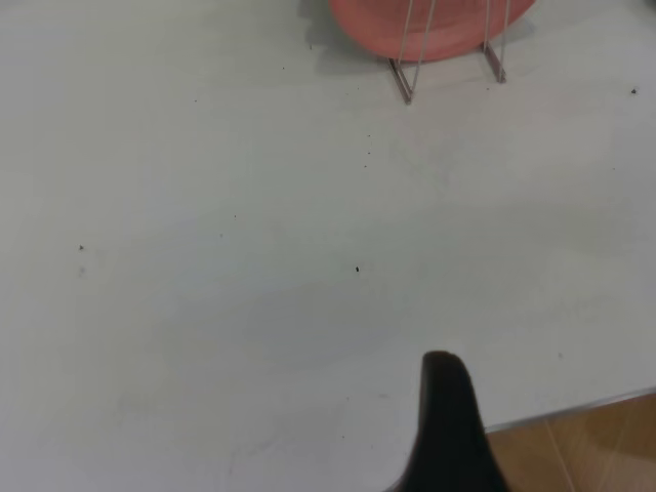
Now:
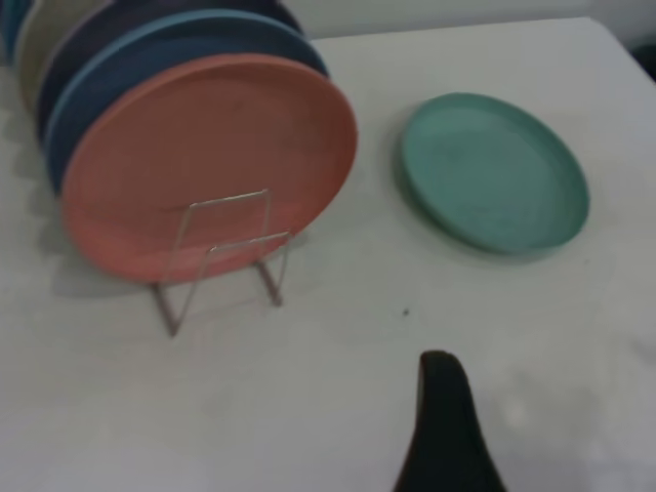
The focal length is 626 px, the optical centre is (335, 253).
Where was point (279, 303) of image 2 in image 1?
[502, 80]
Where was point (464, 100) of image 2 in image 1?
out of view
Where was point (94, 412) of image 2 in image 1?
[345, 153]
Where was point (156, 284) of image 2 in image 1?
[394, 62]
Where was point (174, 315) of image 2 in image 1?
[408, 86]
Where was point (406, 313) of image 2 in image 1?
[633, 92]
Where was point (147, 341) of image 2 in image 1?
[386, 107]
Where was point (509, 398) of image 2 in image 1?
out of view
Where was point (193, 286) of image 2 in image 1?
[425, 66]
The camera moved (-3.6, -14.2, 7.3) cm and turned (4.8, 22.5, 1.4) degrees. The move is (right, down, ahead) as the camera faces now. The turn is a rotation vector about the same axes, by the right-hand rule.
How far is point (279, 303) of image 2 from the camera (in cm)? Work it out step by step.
Match in image 1: (502, 80)
Lens distortion: small
With the camera's turn undone = (502, 80) rotated by (-4.8, -22.5, -1.4) degrees = (248, 138)
Parallax in y = 138 - 303 = -165 px
Pixels from centre = 138 - 253 = -115 px
Depth = (focal length * move down - pixels from centre * move ahead) / parallax = (626 * (-14.2) - (-115) * 7.3) / (-165) = (-8889.2 - (-839.5)) / (-165) = -8049.7 / (-165) = 48.8 cm
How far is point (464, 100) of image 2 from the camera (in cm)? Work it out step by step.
Match in image 1: out of view, so can't triangulate
Depth ~ 67.3 cm
